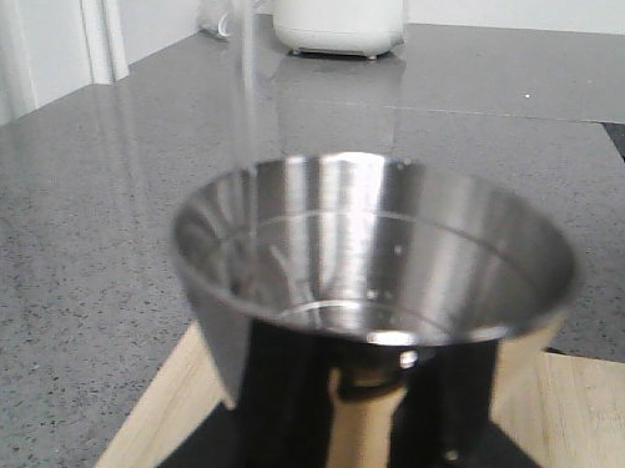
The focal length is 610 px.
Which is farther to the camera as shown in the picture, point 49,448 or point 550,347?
point 550,347

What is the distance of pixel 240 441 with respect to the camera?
8.2cm

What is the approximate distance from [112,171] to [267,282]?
49.4 cm

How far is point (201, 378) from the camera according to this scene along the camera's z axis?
0.292m

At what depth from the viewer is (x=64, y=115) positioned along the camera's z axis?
0.680 meters

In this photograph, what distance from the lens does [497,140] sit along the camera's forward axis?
24.99 inches

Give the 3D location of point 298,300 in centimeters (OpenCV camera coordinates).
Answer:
(-0.2, 1.0, 9.5)

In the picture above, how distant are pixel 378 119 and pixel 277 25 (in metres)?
0.353

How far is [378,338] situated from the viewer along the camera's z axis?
49mm

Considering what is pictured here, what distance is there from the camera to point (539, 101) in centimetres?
75.9

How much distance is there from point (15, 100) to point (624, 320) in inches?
25.04

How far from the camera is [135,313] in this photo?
36.7 centimetres

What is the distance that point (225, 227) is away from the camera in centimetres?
8.2

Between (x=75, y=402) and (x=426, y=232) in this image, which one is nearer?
(x=426, y=232)

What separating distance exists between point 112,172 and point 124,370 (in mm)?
268

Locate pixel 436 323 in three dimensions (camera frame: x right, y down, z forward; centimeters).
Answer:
(1.8, 1.3, 9.1)

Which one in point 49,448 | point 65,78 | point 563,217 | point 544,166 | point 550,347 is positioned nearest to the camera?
point 49,448

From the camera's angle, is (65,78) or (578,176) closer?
(578,176)

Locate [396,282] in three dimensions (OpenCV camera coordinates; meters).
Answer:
(0.013, 0.007, 0.093)

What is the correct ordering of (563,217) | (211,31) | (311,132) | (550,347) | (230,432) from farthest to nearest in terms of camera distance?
1. (211,31)
2. (311,132)
3. (563,217)
4. (550,347)
5. (230,432)

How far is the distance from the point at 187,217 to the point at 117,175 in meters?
0.497

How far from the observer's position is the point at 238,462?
78mm

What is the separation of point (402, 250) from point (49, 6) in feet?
2.388
